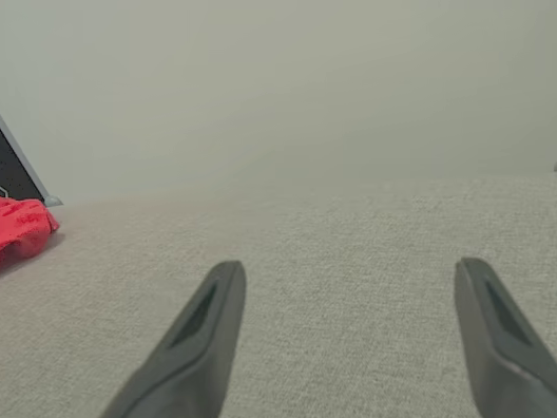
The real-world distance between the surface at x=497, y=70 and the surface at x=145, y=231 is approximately 410 mm.
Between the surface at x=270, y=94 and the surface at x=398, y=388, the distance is 582 mm.
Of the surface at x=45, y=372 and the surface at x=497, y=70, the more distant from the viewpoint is the surface at x=497, y=70.
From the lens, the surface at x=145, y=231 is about 421 mm away.
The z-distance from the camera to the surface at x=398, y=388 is 184 mm.
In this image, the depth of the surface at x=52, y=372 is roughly 273 mm.
